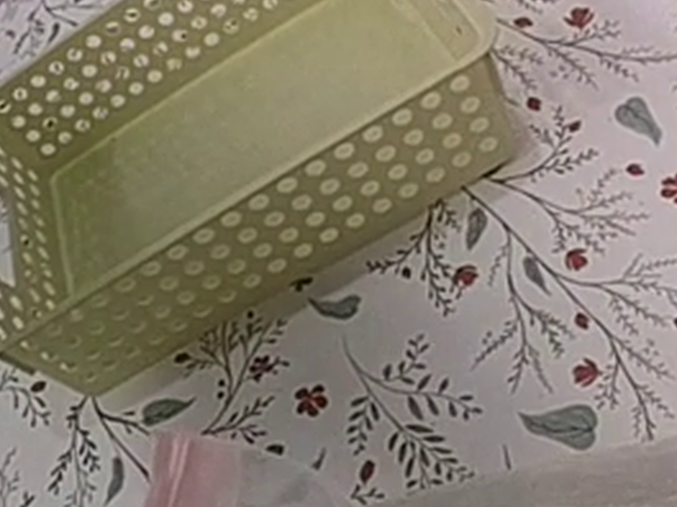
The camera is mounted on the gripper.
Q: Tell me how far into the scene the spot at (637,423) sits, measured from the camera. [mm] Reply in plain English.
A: Roughly 343 millimetres from the viewpoint.
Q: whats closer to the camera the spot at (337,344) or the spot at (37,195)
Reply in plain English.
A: The spot at (337,344) is in front.
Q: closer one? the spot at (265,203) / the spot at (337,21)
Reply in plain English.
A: The spot at (265,203) sits closer.
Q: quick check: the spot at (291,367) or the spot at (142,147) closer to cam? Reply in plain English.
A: Pretty sure it's the spot at (291,367).
